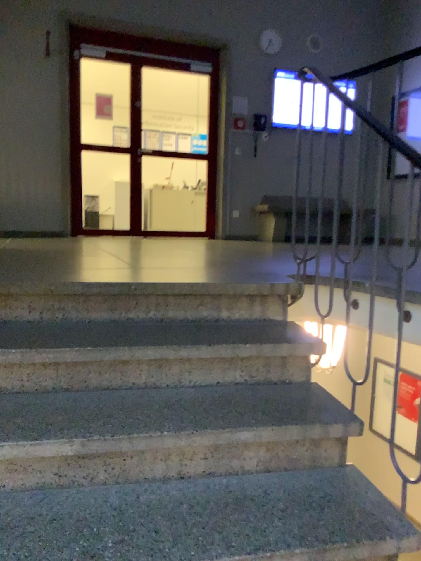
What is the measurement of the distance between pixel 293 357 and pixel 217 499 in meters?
0.59

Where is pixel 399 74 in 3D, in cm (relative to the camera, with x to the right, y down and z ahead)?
(75, -79, 181)

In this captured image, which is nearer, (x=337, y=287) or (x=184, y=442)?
(x=184, y=442)

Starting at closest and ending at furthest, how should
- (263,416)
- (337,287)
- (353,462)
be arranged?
(263,416)
(353,462)
(337,287)

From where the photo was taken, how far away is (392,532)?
117 cm

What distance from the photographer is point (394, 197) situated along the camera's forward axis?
1384mm

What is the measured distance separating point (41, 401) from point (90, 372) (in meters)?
0.19

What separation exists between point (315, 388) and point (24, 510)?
1.00m

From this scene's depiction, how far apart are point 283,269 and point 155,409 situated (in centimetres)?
106

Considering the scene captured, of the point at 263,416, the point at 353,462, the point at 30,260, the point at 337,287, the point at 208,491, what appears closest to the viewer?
the point at 208,491

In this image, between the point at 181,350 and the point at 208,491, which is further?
the point at 181,350

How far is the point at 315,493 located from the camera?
132 cm

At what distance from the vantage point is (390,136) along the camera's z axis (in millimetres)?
1422

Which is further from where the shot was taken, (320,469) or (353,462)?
(353,462)

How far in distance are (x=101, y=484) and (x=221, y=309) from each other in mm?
833

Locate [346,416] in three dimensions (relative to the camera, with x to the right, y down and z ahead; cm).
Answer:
(44, 46, 147)

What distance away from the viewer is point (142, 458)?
4.40 ft

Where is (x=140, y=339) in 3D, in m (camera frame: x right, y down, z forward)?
(-0.25, 0.23, 1.64)

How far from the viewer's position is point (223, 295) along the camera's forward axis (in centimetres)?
192

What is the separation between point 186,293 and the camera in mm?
1885

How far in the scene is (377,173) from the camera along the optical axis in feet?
4.60

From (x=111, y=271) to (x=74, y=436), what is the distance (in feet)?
2.99

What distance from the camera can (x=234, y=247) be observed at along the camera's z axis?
132 inches
